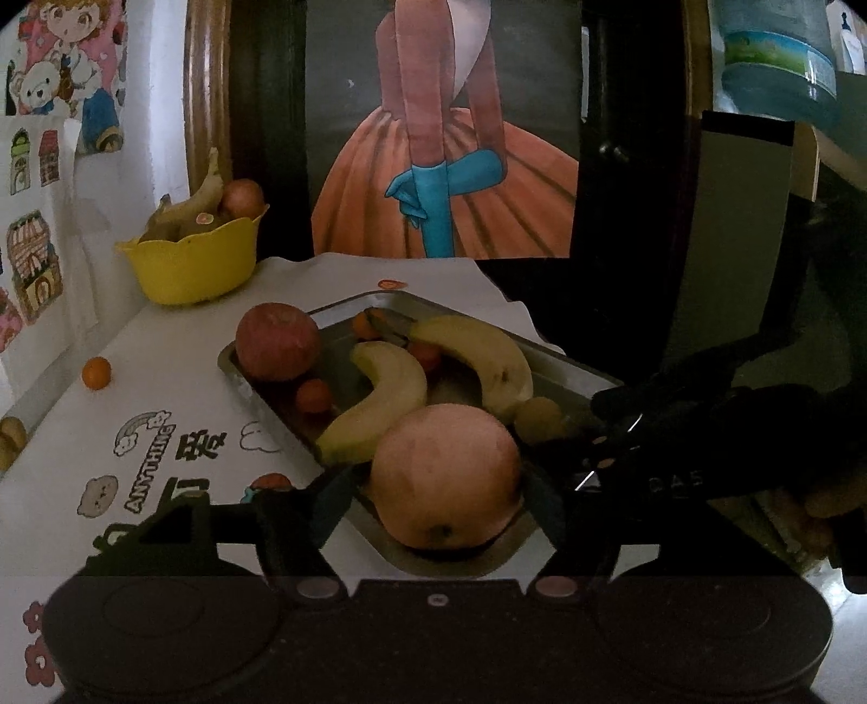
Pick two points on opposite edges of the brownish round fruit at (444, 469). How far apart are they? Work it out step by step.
Physical span ~ 5.7 cm
Edges: (444, 404), (444, 549)
Apparent span = 549 - 404 = 145 px
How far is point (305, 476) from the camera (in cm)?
22.3
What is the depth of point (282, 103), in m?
0.64
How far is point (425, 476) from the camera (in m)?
0.14
